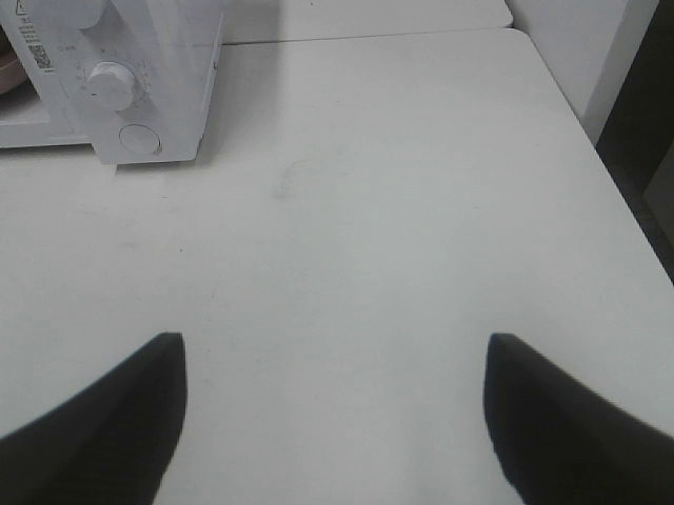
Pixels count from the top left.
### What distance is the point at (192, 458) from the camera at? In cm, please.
About 35 centimetres

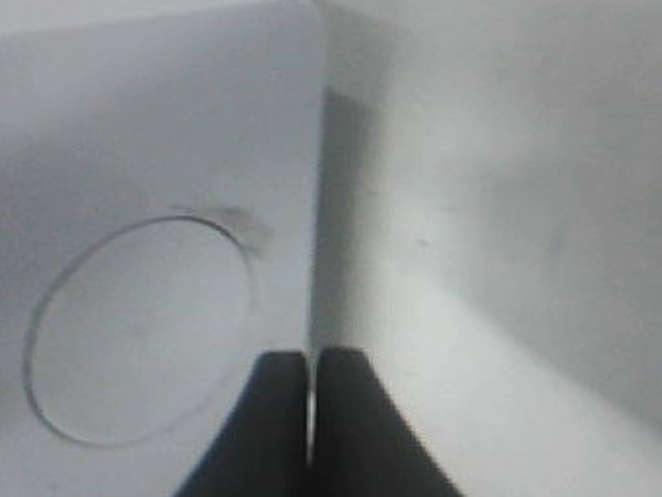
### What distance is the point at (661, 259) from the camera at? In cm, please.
About 12 centimetres

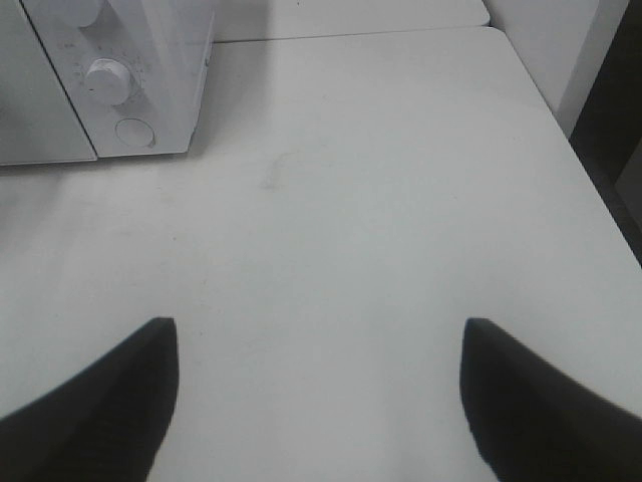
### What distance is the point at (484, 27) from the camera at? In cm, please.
About 69 centimetres

